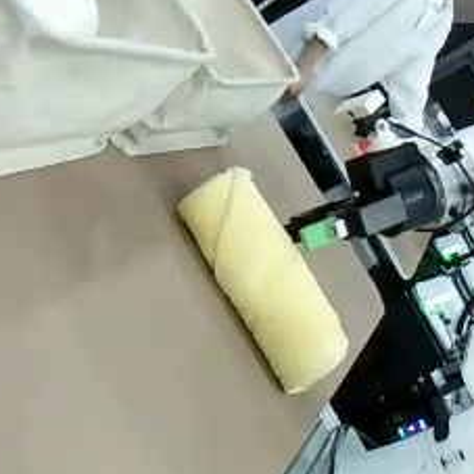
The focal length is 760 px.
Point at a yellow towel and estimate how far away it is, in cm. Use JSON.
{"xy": [262, 274], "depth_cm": 68.6}
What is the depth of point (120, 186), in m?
0.648
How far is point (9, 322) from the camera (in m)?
0.453
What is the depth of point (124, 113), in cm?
55.9
